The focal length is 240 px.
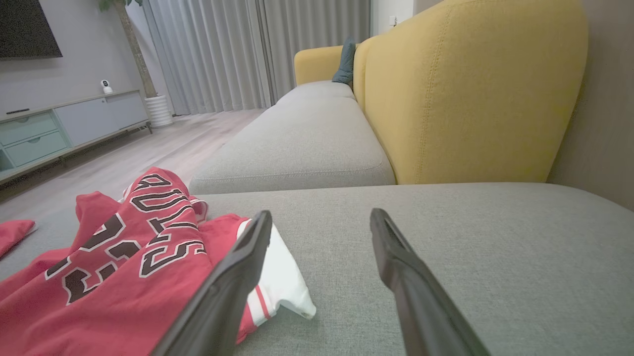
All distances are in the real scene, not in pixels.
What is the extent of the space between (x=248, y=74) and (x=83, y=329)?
382.0 cm

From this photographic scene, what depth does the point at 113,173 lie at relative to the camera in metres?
1.725

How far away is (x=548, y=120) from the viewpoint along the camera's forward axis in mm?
447

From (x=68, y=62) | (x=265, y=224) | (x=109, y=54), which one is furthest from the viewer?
(x=109, y=54)

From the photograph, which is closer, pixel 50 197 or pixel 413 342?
pixel 413 342

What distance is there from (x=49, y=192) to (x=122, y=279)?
2127mm

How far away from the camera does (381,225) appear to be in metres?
0.093

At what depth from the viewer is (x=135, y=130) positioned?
2947mm

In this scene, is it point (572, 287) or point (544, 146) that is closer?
point (572, 287)

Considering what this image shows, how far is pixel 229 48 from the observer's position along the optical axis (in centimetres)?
329.3

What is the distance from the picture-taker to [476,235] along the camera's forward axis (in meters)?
0.286

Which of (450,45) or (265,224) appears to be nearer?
(265,224)

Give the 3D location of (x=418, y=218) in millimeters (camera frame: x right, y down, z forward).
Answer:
(134, 28, 322)

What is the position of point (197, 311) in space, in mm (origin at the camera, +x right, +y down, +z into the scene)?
(-31, 29, 62)

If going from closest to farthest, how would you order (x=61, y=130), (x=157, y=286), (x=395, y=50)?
(x=157, y=286)
(x=395, y=50)
(x=61, y=130)

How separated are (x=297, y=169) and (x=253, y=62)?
340.2cm

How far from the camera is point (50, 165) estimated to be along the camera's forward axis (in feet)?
6.863

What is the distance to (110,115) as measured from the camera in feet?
7.466

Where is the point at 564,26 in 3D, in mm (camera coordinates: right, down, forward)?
(413, -286, 377)

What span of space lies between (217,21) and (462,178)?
384.3 cm

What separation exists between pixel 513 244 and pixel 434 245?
0.288ft

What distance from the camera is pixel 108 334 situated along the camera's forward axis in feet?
0.613

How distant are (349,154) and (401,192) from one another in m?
0.267
